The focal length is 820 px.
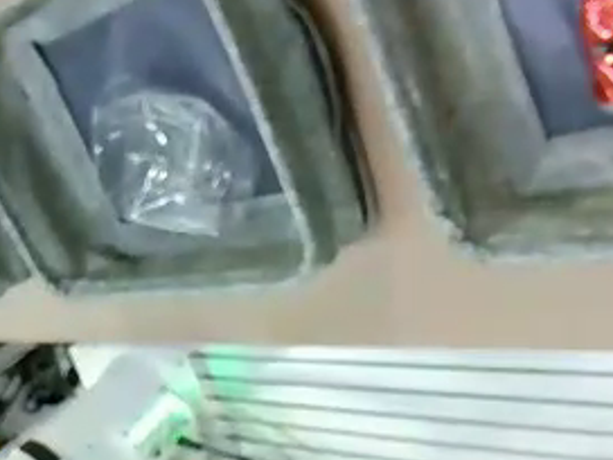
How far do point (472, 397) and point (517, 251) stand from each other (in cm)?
38.9

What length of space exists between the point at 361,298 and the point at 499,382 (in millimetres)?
218

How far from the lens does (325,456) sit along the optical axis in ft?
2.911

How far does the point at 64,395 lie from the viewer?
273.0 centimetres

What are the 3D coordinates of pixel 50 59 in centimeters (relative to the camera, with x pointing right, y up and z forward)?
(-19.2, 13.5, 60.9)

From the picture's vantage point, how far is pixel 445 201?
39.4 centimetres

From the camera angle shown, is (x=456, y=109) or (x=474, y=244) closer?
(x=474, y=244)

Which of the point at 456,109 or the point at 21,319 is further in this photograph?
the point at 21,319

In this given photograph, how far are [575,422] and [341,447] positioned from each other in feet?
0.921

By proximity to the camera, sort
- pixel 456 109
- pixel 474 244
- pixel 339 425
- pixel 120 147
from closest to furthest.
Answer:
pixel 474 244 → pixel 456 109 → pixel 120 147 → pixel 339 425

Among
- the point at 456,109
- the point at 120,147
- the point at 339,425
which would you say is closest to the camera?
the point at 456,109

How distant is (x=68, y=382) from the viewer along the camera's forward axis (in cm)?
273.6

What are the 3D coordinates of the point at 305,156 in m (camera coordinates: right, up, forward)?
(0.000, 0.041, 0.459)

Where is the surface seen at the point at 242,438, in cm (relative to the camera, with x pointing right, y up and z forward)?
(-7.4, -24.7, 96.1)

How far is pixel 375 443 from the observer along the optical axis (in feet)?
2.727

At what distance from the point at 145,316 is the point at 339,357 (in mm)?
205

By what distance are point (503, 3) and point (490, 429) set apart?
0.454 m

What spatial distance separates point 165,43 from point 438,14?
20.8 cm

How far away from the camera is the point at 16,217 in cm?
62.0

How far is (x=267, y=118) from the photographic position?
0.433 metres

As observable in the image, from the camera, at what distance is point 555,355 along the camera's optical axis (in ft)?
2.164

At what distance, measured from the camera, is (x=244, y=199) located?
54.4cm
